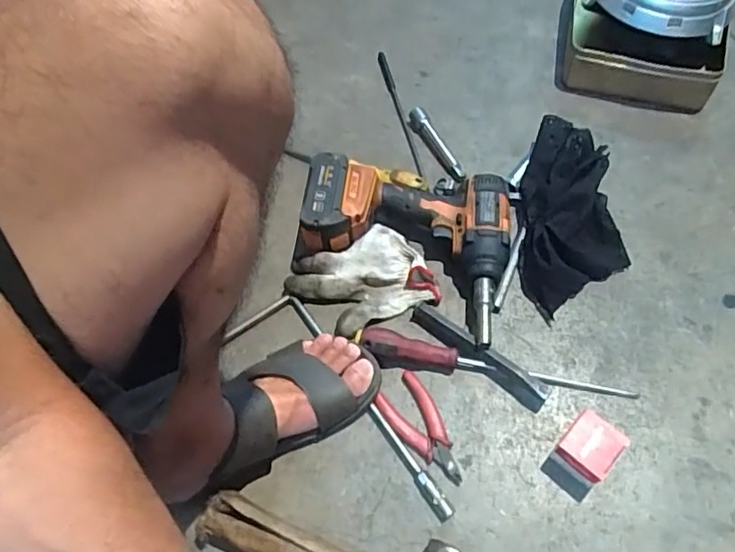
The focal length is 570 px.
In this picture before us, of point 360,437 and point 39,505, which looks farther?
point 360,437

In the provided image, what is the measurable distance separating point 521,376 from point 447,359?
82mm

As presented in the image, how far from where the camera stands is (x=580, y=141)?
0.706 m

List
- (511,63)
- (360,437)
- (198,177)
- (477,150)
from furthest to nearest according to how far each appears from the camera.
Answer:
(511,63), (477,150), (360,437), (198,177)

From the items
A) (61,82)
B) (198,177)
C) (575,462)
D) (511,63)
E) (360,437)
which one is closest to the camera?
(61,82)

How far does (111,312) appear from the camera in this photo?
0.977 feet

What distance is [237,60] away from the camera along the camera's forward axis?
262 mm

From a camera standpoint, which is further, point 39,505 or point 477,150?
point 477,150

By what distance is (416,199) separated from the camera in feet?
2.250

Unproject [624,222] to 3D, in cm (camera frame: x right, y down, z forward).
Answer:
(32.0, -6.7, 68.5)

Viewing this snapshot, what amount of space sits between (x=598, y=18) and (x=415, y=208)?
44.1cm

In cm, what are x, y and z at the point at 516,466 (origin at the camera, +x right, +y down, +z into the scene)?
(15.5, 19.7, 57.4)

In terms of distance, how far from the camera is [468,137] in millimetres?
786

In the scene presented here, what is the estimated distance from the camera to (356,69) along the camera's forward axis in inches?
34.82

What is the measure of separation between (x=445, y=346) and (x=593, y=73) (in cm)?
46.8

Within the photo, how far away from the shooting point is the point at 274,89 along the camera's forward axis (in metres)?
0.298

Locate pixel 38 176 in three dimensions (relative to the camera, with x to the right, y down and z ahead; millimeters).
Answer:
(-141, -43, 263)

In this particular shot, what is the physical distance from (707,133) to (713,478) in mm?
468

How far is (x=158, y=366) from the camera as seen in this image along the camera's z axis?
1.174 feet

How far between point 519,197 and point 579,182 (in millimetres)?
75

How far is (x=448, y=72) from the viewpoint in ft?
2.741

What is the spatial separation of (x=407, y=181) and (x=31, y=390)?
1.652 ft
